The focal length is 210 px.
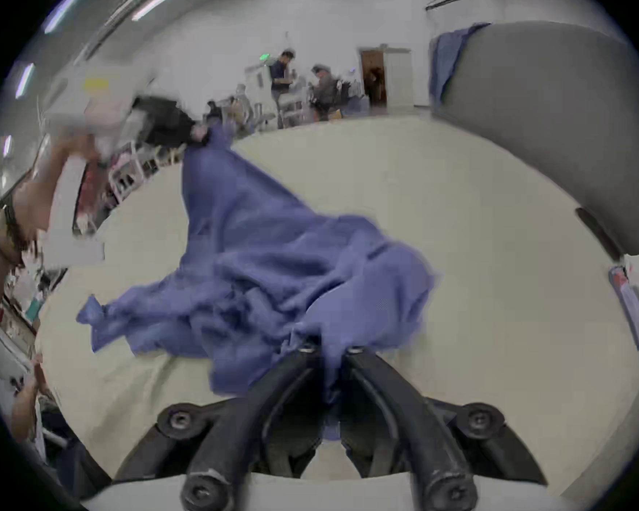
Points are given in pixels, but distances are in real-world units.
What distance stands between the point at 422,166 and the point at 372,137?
1.042 feet

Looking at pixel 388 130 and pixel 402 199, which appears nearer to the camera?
pixel 402 199

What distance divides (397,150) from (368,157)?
0.108 m

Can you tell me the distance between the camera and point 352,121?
0.929m

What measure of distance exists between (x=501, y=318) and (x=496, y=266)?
0.073 m

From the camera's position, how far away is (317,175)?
17.17 inches

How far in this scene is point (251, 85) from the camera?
4.824m

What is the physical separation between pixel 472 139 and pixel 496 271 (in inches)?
27.26

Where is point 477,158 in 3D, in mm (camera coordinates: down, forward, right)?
(-268, 417, 433)

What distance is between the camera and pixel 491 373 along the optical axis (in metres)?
0.119

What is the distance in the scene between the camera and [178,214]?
0.457 meters

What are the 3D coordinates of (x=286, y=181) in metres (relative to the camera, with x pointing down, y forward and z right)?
(-0.167, 0.443, -0.075)

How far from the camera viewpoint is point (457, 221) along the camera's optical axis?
257 mm

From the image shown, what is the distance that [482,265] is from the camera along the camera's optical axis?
0.198 meters

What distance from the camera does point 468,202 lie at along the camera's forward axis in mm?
286

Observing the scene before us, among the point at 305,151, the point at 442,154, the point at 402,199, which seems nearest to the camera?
the point at 402,199

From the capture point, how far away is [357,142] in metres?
0.593

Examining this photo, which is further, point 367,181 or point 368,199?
point 367,181

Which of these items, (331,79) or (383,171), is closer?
(383,171)

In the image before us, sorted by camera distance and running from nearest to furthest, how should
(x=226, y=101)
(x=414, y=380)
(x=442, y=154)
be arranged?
(x=414, y=380), (x=442, y=154), (x=226, y=101)

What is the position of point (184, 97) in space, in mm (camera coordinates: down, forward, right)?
(-5353, 4696, -4736)

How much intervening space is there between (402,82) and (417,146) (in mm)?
6960

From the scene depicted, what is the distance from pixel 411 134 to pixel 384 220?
563 millimetres
